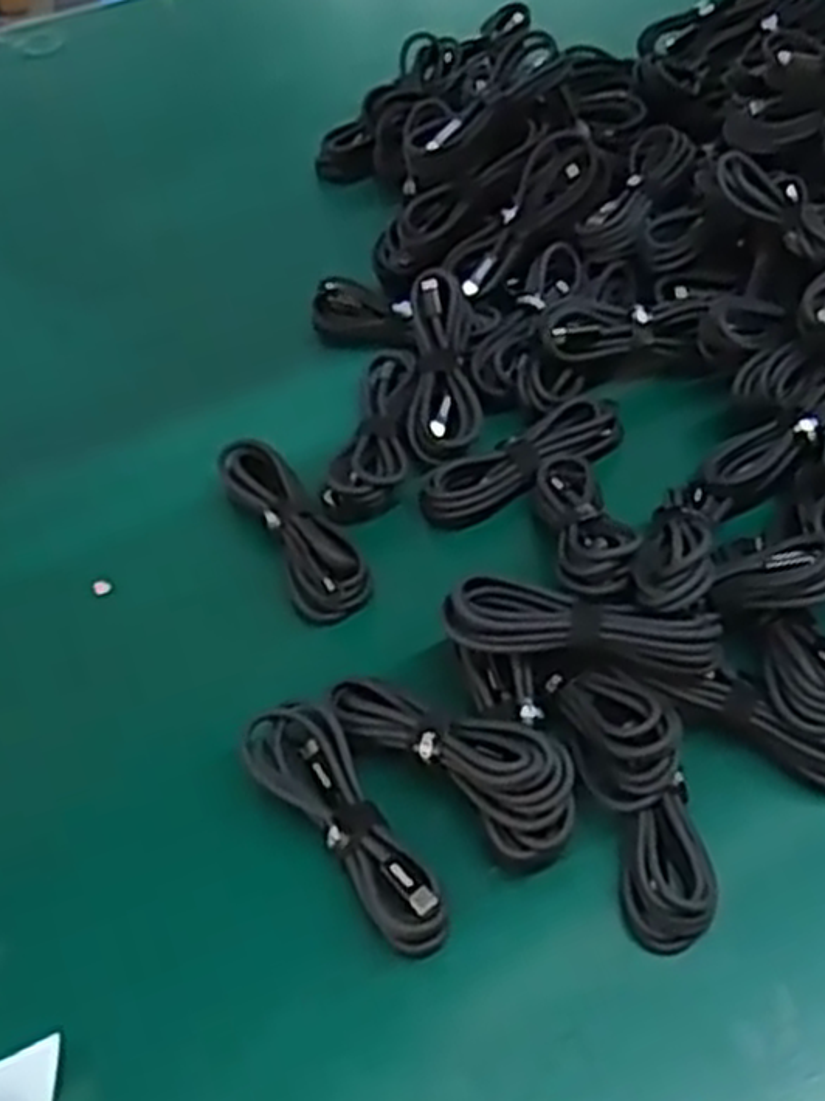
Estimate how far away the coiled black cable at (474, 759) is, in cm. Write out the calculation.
Edge pixels: (344, 680), (555, 858)
Real size ≈ 10.8 cm
Size in pixels = √((555 - 344)² + (858 - 680)²) = 276 px
Focal length ≈ 1150 px
Depth = focal length · real size / size in pixels = 1150 · 10.8 / 276 = 45.0 cm
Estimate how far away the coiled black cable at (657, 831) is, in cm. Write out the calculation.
Edge pixels: (596, 669), (688, 947)
Real size ≈ 11.3 cm
Size in pixels = √((688 - 596)² + (947 - 669)²) = 293 px
Depth = focal length · real size / size in pixels = 1150 · 11.3 / 293 = 44.4 cm
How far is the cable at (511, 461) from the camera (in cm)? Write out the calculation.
Edge pixels: (423, 514), (618, 412)
Real size ≈ 11.0 cm
Size in pixels = √((618 - 423)² + (514 - 412)²) = 220 px
Depth = focal length · real size / size in pixels = 1150 · 11.0 / 220 = 57.5 cm
